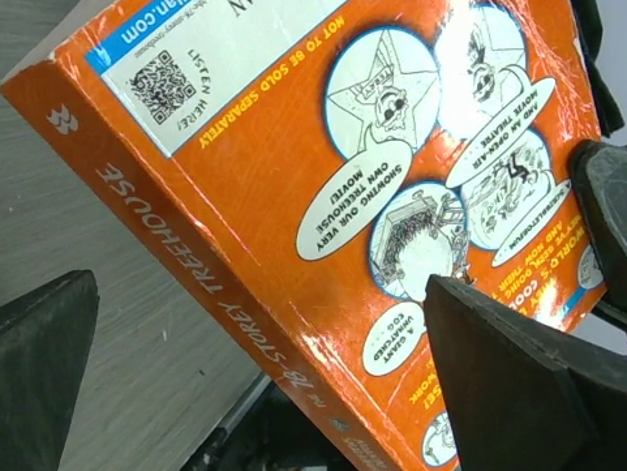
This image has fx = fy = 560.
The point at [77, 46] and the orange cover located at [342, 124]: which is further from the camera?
orange cover located at [342, 124]
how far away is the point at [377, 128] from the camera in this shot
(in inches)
5.9
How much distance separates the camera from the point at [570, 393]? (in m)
0.083
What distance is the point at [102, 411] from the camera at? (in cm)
37.5
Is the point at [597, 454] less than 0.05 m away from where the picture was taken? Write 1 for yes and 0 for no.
0
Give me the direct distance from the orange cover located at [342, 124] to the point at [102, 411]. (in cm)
31.3
